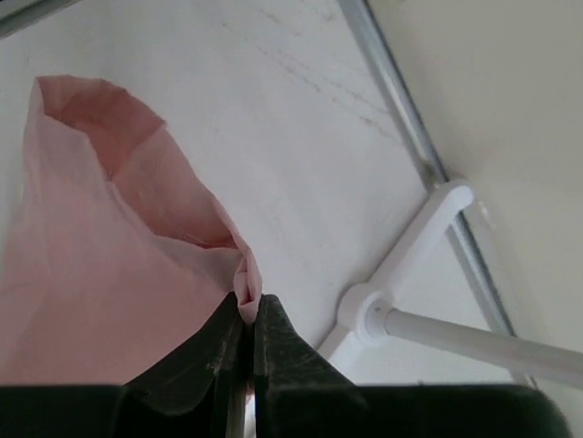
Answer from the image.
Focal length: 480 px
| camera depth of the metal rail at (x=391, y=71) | 48.5cm |
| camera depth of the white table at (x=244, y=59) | 40.1cm |
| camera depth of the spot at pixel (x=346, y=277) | 46.0cm |
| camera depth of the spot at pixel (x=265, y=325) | 11.0cm |
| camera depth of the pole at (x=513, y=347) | 33.5cm |
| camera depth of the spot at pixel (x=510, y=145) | 43.8cm |
